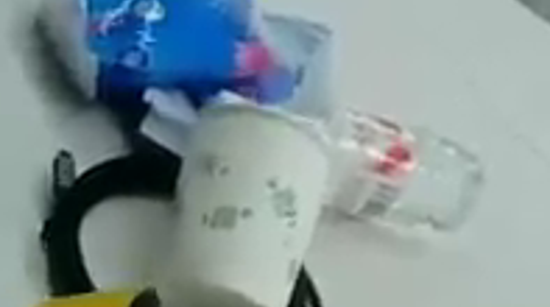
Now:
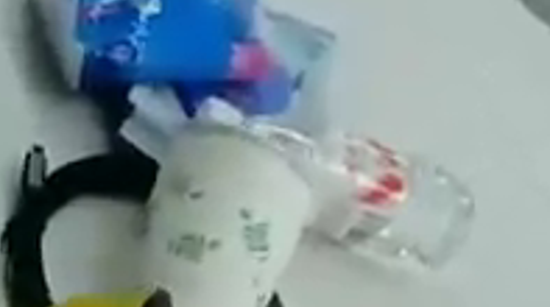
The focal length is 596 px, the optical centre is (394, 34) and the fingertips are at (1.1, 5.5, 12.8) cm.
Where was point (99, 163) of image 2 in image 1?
[122, 164]
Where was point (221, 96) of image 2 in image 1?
[231, 90]
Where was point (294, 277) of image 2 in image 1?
[317, 251]
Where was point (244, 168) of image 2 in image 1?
[265, 142]
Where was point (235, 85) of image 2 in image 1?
[242, 81]
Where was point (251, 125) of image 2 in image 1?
[264, 107]
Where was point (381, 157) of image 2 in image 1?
[387, 133]
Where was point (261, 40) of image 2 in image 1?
[261, 38]
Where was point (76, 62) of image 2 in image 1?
[91, 72]
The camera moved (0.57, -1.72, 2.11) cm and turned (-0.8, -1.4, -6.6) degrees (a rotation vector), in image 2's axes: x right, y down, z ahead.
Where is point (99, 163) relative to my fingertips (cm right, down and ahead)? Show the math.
Match in image 1: (122, 164)
Lens distortion: too large to triangulate
Estimated depth ≈ 25.9 cm
Right of the camera ≈ -14.4 cm
Down from the camera ≈ 6.3 cm
From the fingertips = (right, down, depth) - fingertips = (-14.4, 6.3, 25.9) - (1.1, 5.5, 12.8) = (-15.5, 0.8, 13.1) cm
Between the fingers? no
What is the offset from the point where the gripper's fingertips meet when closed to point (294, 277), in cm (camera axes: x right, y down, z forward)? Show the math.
Match in image 1: (317, 251)
Lens distortion: too large to triangulate
Estimated depth ≈ 29.3 cm
Right of the camera ≈ -5.3 cm
Down from the camera ≈ 12.9 cm
From the fingertips = (right, down, depth) - fingertips = (-5.3, 12.9, 29.3) - (1.1, 5.5, 12.8) = (-6.4, 7.4, 16.5) cm
Between the fingers? no
